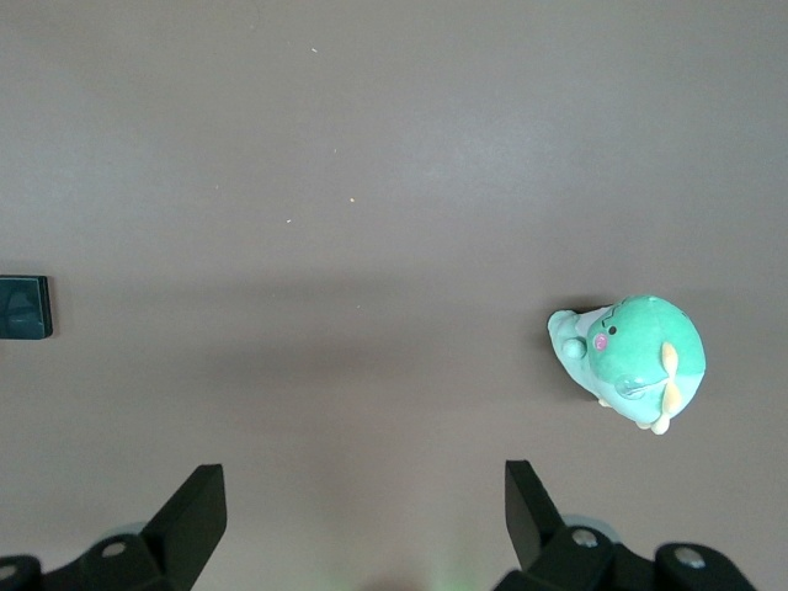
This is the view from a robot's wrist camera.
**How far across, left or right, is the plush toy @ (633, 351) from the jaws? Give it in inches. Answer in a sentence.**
Compared with the fingertips, the plush toy @ (633, 351) sits off to the side by 9.1 in to the right.

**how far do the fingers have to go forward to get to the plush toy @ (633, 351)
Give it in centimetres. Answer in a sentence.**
Projected onto the approach axis, the distance from the fingertips to the plush toy @ (633, 351) comes to 26.9 cm.

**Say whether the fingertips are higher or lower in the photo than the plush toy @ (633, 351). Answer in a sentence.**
The fingertips are lower in the photo.

